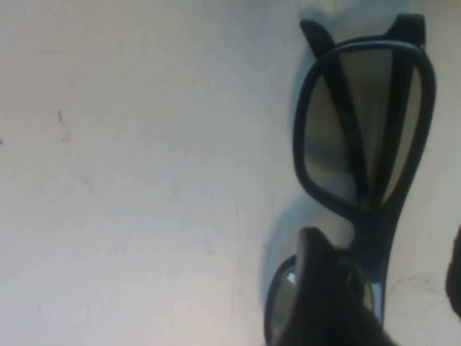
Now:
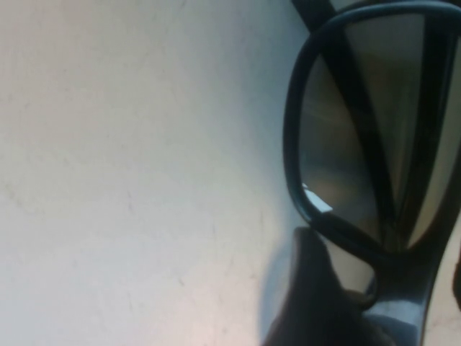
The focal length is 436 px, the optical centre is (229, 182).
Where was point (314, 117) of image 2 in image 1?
[315, 128]
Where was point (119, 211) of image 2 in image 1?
[169, 197]
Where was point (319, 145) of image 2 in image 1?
[318, 147]
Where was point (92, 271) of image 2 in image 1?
[145, 245]
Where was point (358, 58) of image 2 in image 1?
[346, 87]
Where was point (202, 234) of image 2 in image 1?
[231, 215]
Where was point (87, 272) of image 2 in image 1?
[141, 246]
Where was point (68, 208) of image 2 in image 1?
[131, 195]
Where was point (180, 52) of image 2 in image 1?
[222, 80]
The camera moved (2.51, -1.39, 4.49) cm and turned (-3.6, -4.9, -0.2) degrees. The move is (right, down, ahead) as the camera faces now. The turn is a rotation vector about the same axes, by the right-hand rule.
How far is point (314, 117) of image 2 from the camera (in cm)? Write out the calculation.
Same point in image 1: (315, 128)
Lens distortion: small
Corrected for the turn = (315, 128) rotated by (3.6, 4.9, 0.2) degrees = (356, 99)
Disparity in x = 356 - 314 = 42 px
Pixels from centre = 356 - 229 = 127 px
Depth = (focal length × move right - pixels from centre × move ahead) / disparity = (436 × 2.51 - 127 × 4.49) / 42 = (1094.36 - 570.23) / 42 = 524.13 / 42 = 12.5 cm
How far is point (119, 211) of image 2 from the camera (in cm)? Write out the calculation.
Same point in image 1: (169, 197)
Lens distortion: small
Corrected for the turn = (169, 197) rotated by (3.6, 4.9, 0.2) degrees = (207, 169)
Disparity in x = 207 - 119 = 88 px
Pixels from centre = 207 - 229 = -22 px
Depth = (focal length × move right - pixels from centre × move ahead) / disparity = (436 × 2.51 - (-22) × 4.49) / 88 = (1094.36 - (-98.78)) / 88 = 1193.14 / 88 = 13.6 cm
